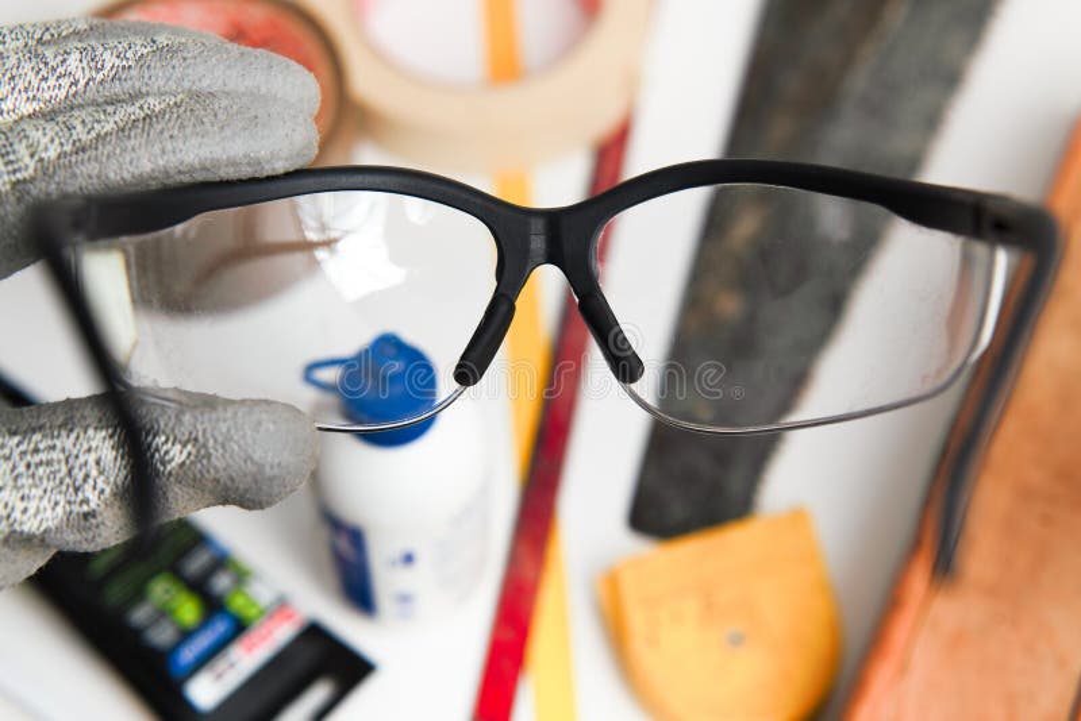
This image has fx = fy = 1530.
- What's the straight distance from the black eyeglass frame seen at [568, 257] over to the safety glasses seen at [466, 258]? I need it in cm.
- 1.7 cm.
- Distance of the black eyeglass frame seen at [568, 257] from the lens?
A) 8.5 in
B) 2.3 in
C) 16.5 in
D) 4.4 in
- A) 8.5 in
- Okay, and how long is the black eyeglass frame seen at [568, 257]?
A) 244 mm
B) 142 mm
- B) 142 mm
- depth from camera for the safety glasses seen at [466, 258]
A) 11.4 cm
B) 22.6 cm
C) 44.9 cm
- B) 22.6 cm
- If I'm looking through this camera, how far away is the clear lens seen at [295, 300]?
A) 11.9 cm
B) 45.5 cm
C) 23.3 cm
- C) 23.3 cm
